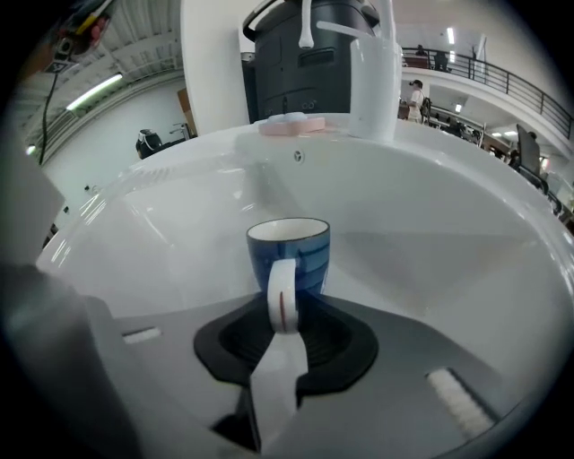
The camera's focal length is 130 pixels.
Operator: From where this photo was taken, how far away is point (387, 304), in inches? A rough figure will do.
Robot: 5 in or so.
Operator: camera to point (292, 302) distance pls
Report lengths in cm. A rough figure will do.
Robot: It's 9 cm away.
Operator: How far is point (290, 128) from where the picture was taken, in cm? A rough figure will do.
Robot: 19 cm, roughly.
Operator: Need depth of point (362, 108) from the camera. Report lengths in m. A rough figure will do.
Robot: 0.11 m.
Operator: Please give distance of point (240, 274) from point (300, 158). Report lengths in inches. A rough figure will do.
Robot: Roughly 8 in.
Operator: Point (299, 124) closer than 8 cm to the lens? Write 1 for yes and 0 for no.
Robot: 0
